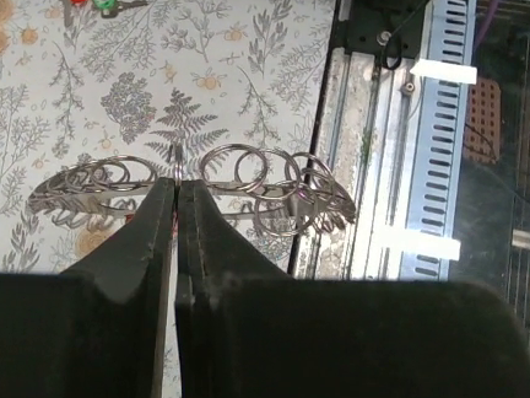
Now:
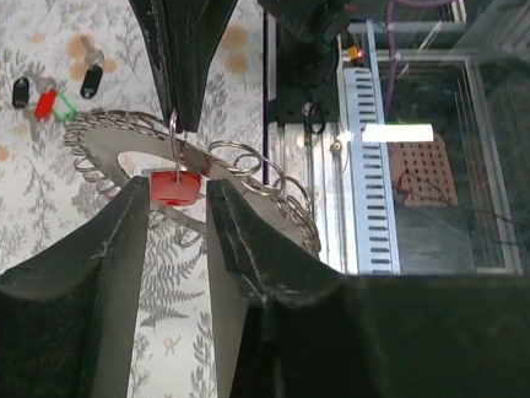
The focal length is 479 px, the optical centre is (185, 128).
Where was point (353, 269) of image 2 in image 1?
[399, 227]
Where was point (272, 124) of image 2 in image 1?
[339, 50]
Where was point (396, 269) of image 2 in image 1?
[446, 234]
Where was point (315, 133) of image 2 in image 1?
[388, 68]
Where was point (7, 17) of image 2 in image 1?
out of view
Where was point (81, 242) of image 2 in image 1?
on the gripper
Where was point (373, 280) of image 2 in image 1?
on the gripper
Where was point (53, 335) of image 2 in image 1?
on the gripper
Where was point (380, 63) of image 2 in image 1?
out of view
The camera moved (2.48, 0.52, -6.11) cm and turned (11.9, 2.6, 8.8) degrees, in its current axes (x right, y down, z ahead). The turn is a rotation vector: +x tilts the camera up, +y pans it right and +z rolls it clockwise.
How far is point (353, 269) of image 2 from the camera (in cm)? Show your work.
In image 1: (399, 227)
Lens distortion: small
Corrected for the turn = (399, 227) rotated by (-11.9, -2.6, -8.8) degrees = (406, 299)
Parallax in x = 406 − 353 = 53 px
Pixels from centre = 406 − 185 = 221 px
Depth = (focal length × move right − pixels from centre × move ahead) / parallax = (479 × 2.48 − 221 × (-6.11)) / 53 = (1187.92 − (-1350.31)) / 53 = 2538.23 / 53 = 47.9 cm
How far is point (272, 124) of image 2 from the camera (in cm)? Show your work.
In image 1: (339, 50)
Lens distortion: small
Corrected for the turn = (339, 50) rotated by (-11.9, -2.6, -8.8) degrees = (307, 130)
Parallax in x = 307 − 272 = 35 px
Pixels from centre = 307 − 185 = 122 px
Depth = (focal length × move right − pixels from centre × move ahead) / parallax = (479 × 2.48 − 122 × (-6.11)) / 35 = (1187.92 − (-745.42)) / 35 = 1933.34 / 35 = 55.2 cm
